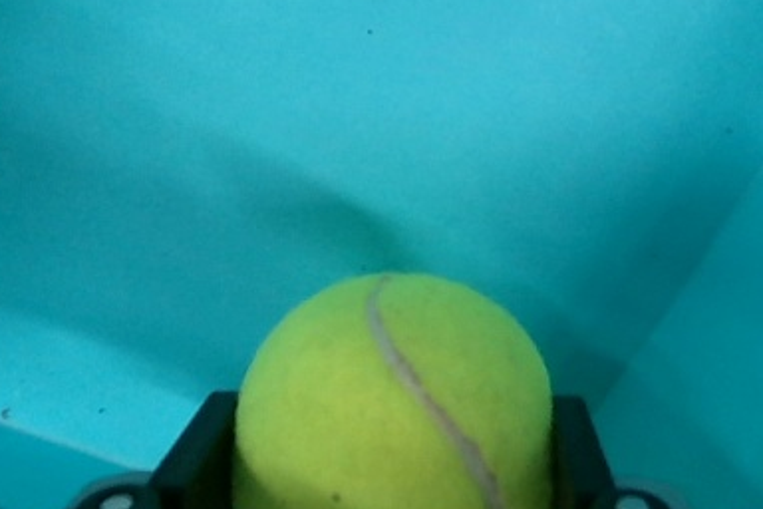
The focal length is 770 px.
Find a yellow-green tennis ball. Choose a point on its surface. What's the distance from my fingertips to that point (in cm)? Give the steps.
Where the fingertips would meet: pixel (401, 432), depth ≈ 16.4 cm
Yellow-green tennis ball: pixel (392, 492), depth ≈ 12.8 cm
Forward = object depth - fingertip depth = 12.8 - 16.4 = -3.6 cm
Right of the fingertips ≈ 0.1 cm
Down from the fingertips ≈ -0.3 cm
Straight-line distance = √(forward² + right² + down²) = √((-3.6)² + 0.1² + (-0.3)²) = 3.6 cm
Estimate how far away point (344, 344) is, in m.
0.140
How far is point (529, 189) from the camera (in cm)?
18.8
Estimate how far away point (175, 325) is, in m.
0.193
